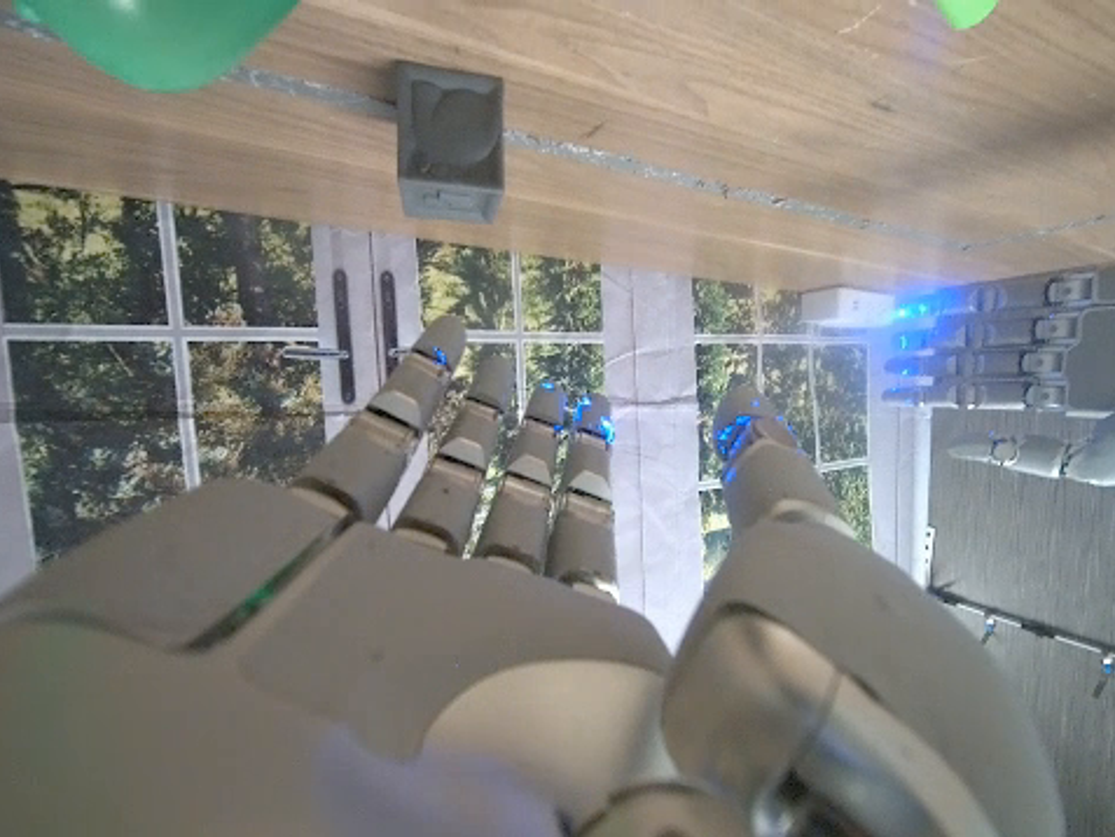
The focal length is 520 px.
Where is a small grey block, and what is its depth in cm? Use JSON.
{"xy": [449, 134], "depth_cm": 26.5}
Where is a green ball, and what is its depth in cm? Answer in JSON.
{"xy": [153, 36], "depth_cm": 13.7}
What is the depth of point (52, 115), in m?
0.31
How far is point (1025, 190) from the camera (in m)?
0.41
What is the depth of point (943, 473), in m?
1.84
